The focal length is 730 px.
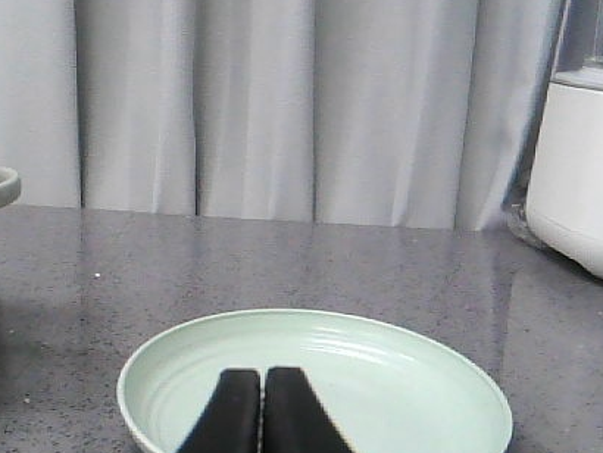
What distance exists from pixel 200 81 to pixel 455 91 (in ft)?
0.867

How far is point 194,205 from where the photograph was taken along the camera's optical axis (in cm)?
79.7

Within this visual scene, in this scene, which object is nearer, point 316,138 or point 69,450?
point 69,450

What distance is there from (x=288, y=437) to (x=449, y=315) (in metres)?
0.490

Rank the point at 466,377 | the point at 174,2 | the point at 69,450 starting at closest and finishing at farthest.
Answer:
the point at 69,450, the point at 466,377, the point at 174,2

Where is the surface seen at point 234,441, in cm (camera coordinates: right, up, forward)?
(-0.8, -2.7, 9.0)

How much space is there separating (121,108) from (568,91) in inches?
17.37

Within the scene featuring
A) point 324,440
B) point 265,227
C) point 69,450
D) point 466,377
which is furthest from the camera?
point 265,227

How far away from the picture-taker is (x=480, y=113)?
0.785 metres

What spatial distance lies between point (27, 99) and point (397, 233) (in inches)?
16.19

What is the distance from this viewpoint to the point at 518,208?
2.555 feet

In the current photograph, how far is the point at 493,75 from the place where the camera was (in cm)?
77.7

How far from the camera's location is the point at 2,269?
1.938ft

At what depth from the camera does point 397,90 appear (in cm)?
77.2

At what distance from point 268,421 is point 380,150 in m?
0.708

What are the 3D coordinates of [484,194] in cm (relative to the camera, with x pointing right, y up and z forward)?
(20.0, 3.4, 80.8)

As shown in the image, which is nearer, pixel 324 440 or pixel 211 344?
pixel 324 440

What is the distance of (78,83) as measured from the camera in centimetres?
75.4

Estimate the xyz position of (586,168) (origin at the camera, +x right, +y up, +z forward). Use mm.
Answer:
(244, 50, 643)

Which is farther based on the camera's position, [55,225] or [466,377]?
[55,225]

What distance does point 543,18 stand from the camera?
0.746 meters

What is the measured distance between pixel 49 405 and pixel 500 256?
473 mm

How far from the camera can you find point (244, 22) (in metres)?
0.752
